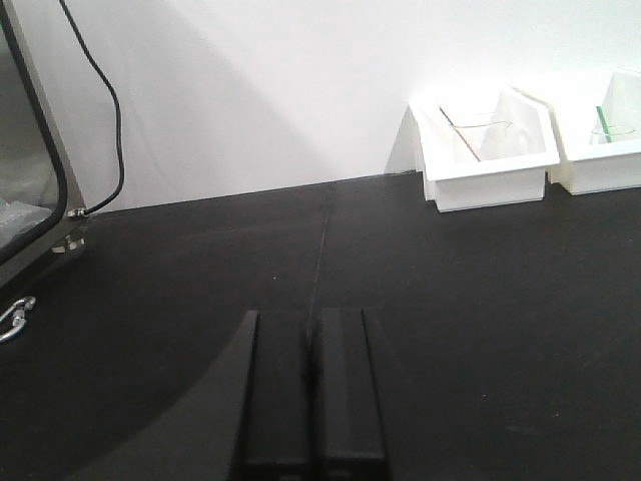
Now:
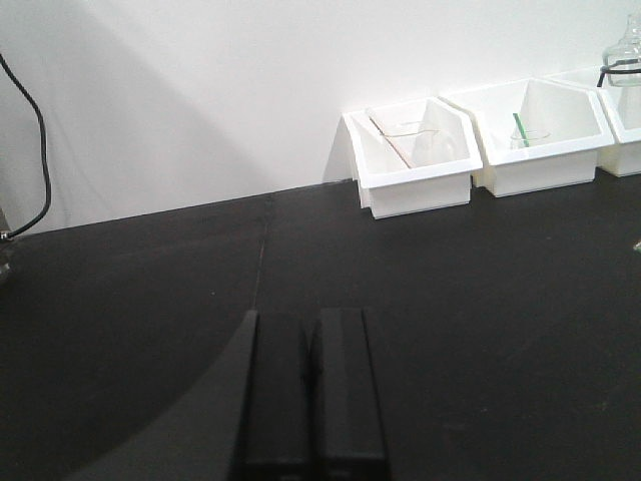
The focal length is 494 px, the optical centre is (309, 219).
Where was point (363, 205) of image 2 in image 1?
[427, 198]
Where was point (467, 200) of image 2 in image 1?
[540, 197]
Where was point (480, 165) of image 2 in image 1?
[556, 161]
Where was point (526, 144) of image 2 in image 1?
[608, 140]
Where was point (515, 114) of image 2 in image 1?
[598, 107]
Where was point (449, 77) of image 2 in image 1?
[525, 67]
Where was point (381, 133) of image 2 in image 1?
[450, 124]
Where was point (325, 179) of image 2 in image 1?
[387, 170]
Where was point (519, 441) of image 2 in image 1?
[592, 450]
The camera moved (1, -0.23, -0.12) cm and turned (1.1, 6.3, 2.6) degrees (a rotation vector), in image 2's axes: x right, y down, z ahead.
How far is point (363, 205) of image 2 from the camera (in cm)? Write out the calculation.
Match in image 1: (427, 198)
Lens distortion: small
Without the rotation = (427, 198) rotated by (-1.1, -6.3, -2.6) degrees = (370, 204)
Disparity in x = 370 - 363 = 7 px, too small to triangulate
Depth by eye ≈ 72.4 cm
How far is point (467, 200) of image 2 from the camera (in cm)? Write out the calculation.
Match in image 1: (540, 197)
Lens distortion: small
Without the rotation = (540, 197) rotated by (-1.1, -6.3, -2.6) degrees = (476, 198)
Disparity in x = 476 - 467 = 9 px, too small to triangulate
Depth by eye ≈ 65.6 cm
